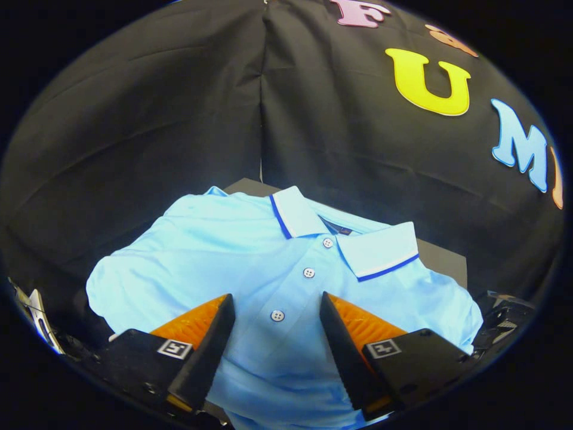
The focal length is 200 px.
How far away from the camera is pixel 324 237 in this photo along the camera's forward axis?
18.6cm

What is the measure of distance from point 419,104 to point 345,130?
12.00 inches

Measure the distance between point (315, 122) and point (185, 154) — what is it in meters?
0.46

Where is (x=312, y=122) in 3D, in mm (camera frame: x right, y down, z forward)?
(95, -383, 631)

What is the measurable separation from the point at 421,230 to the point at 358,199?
11.75 inches

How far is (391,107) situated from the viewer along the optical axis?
483mm

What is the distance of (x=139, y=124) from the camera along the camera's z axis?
0.38m

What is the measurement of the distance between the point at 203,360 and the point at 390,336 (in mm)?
94

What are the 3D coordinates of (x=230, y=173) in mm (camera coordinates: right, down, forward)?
(-210, -182, 705)

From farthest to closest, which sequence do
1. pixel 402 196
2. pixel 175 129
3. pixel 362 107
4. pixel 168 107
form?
pixel 402 196, pixel 362 107, pixel 175 129, pixel 168 107

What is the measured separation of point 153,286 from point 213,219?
0.11 m

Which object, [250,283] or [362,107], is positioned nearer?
[250,283]

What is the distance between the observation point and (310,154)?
0.71 metres

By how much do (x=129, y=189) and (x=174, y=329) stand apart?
58.3 cm

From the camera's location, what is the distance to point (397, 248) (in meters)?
0.17

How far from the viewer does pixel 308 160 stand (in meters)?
0.73

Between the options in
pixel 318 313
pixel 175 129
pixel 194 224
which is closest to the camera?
pixel 318 313

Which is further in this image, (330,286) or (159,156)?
(159,156)

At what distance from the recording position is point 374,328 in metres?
0.08

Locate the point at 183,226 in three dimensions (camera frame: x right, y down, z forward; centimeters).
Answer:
(-12.2, 1.5, 21.0)

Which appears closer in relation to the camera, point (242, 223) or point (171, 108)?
point (242, 223)

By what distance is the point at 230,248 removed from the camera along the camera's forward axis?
0.590 feet

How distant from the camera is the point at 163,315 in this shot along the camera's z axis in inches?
4.33
